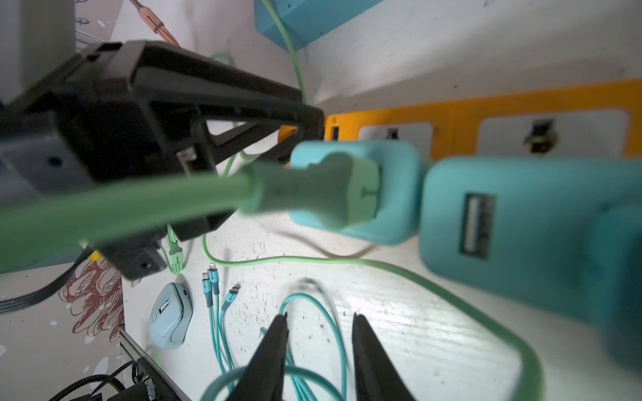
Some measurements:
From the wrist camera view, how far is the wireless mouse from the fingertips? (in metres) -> 0.305 m
